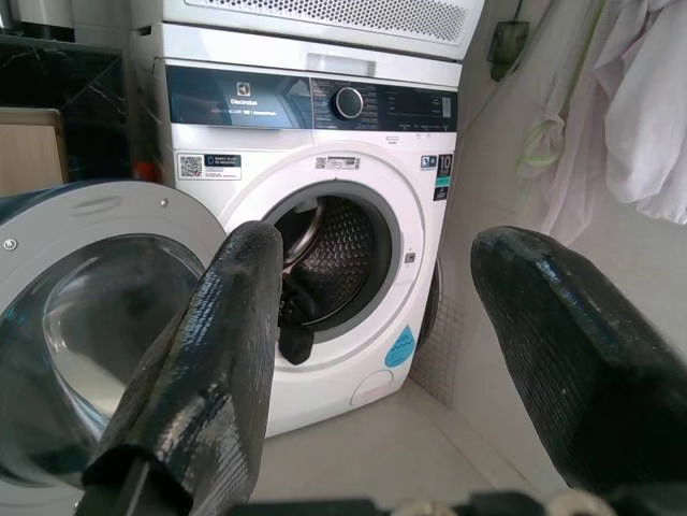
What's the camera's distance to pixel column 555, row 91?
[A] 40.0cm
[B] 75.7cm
B
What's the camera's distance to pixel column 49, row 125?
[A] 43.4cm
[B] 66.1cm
B
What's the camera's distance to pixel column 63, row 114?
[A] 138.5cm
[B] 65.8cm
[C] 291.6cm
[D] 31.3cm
B
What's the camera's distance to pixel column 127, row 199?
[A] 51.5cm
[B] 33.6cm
A
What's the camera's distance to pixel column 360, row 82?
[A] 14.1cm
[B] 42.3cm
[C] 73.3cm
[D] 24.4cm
C
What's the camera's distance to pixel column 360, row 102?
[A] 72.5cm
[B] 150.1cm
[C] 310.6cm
A
